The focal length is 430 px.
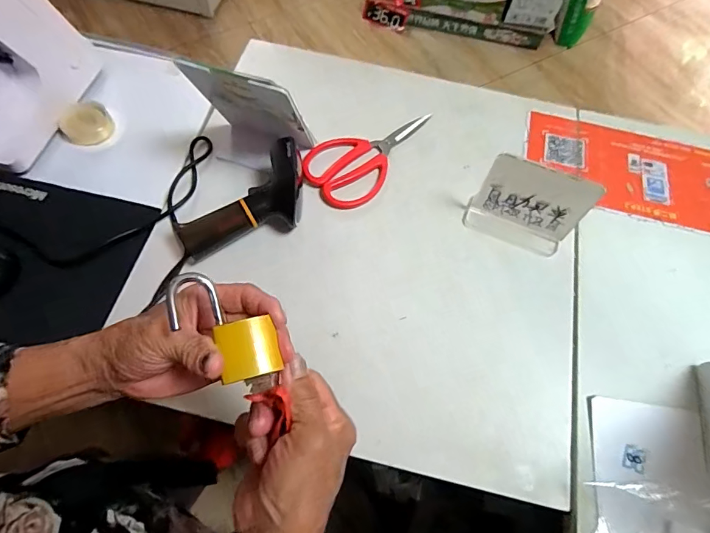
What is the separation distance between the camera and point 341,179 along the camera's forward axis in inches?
20.50

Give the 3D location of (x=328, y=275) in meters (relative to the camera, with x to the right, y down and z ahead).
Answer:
(-0.029, 0.010, 0.468)

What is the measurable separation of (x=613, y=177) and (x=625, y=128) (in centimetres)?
10.8

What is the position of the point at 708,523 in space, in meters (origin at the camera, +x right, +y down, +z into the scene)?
(0.309, 0.224, 0.375)

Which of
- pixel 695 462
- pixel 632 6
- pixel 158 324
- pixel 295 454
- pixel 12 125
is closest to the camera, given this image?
pixel 295 454

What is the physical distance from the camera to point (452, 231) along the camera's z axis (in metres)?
0.504

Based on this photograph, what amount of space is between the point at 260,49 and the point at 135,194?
27.3 centimetres

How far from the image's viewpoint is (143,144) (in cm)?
54.8

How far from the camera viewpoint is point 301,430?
0.804 ft

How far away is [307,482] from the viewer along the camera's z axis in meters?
0.234

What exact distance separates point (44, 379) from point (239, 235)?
0.227 meters

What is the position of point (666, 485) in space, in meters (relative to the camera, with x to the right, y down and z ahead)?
(0.283, 0.198, 0.391)

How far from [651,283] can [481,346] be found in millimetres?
216

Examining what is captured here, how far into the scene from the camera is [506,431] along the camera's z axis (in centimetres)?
42.1

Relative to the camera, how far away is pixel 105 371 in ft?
0.927

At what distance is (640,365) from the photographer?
0.445 meters

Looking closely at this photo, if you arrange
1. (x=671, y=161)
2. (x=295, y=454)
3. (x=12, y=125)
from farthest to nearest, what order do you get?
1. (x=671, y=161)
2. (x=12, y=125)
3. (x=295, y=454)

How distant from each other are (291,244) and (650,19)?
2483mm

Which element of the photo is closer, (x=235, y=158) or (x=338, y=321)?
(x=338, y=321)

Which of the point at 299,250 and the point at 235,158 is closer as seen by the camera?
the point at 299,250

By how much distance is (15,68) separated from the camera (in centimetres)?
48.5

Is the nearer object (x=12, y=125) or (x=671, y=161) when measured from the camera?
(x=12, y=125)

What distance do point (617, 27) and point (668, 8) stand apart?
0.898 feet
